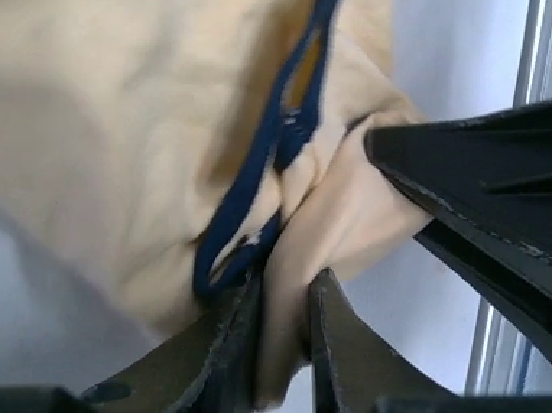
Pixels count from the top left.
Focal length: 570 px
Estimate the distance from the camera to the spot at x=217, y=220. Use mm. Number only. 127
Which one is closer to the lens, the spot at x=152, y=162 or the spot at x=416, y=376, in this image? spot at x=416, y=376
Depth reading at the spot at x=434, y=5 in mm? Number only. 190
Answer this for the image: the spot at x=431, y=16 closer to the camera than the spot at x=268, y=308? no
